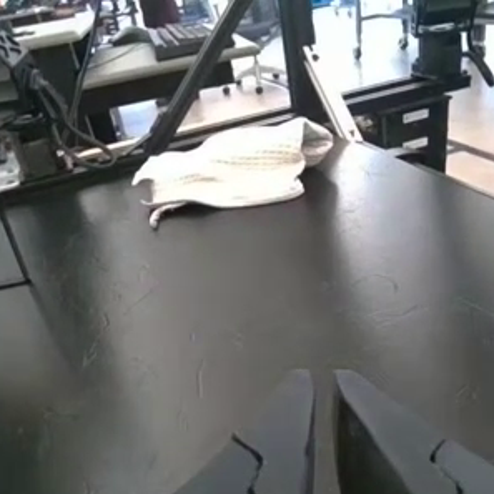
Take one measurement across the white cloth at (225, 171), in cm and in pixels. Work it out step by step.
Real span: about 19.6 cm
Opposite edges: (151, 186), (329, 150)
Apparent span = sqrt((329 - 151)^2 + (186 - 150)^2) = 182 px
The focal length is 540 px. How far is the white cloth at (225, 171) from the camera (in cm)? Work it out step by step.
Depth = focal length * real span / apparent span = 540 * 19.6 / 182 = 58.2 cm
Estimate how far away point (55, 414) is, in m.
0.321
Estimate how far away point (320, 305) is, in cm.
37.7
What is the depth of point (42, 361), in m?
0.369
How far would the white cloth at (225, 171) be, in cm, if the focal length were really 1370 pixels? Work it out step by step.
Depth = focal length * real span / apparent span = 1370 * 19.6 / 182 = 147.5 cm
